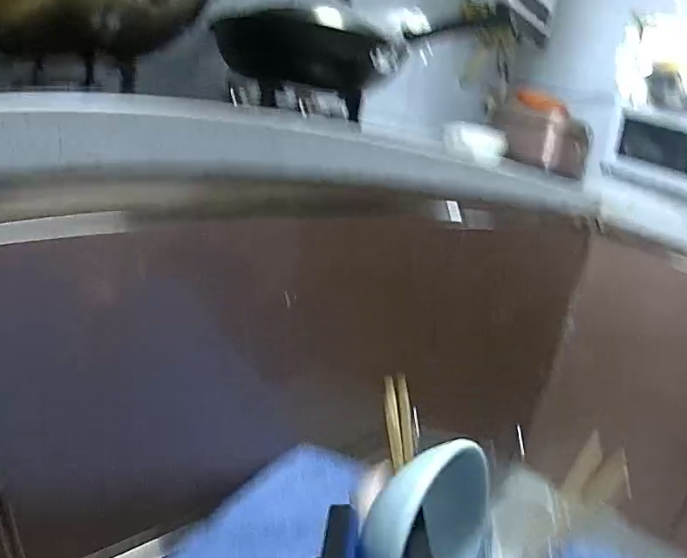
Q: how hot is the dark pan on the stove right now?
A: i can't tell how hot the pan is just from a photo.
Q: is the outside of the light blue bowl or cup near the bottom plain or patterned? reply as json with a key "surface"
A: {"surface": "plain"}
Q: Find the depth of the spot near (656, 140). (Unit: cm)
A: 144.4
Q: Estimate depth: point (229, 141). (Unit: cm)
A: 38.5
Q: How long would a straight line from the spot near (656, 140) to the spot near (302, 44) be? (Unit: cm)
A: 125.4
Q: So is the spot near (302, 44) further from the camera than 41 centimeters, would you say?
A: yep
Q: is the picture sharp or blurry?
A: it's pretty blurry, with smearing that looks like motion blur.
